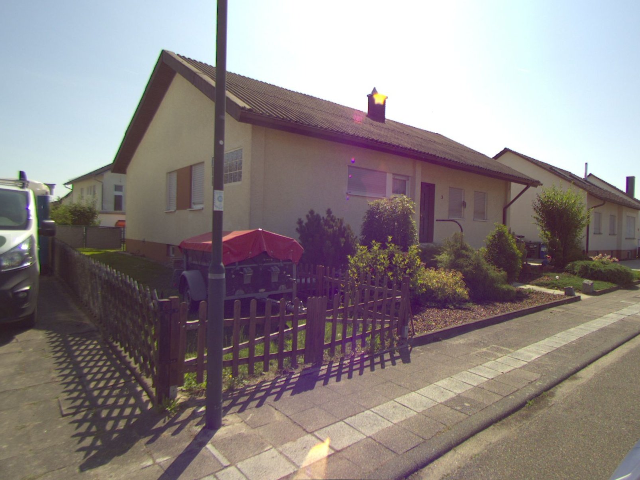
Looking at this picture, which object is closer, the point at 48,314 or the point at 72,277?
the point at 48,314

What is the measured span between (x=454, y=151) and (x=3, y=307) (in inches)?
543

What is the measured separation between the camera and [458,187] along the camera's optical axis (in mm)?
15359

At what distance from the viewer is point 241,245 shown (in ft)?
18.2

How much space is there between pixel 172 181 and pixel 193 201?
2051 millimetres

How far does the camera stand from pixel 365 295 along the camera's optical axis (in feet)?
22.6

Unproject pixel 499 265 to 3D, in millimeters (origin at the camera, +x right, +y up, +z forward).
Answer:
(4241, -584, 9176)

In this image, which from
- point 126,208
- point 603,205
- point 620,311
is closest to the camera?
point 620,311

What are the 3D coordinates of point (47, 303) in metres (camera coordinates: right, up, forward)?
(-4.59, -1.03, 6.94)

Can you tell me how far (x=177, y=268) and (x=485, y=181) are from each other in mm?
13666

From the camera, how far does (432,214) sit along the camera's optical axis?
47.3ft

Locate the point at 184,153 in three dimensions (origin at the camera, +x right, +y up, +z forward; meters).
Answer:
(-4.13, 2.55, 12.36)

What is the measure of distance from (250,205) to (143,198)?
8.81 metres

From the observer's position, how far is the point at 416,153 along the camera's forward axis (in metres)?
11.7

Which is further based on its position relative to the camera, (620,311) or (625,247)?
(625,247)

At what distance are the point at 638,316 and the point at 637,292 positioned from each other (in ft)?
13.2

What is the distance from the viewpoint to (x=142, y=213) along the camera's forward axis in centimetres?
1600

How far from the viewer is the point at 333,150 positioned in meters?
10.6

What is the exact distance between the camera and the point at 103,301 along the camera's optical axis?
21.9 ft

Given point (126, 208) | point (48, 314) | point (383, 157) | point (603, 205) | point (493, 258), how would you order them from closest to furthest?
point (48, 314) → point (493, 258) → point (383, 157) → point (126, 208) → point (603, 205)

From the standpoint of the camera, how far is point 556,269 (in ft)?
44.2

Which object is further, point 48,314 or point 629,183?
point 629,183

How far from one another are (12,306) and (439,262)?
24.6 feet
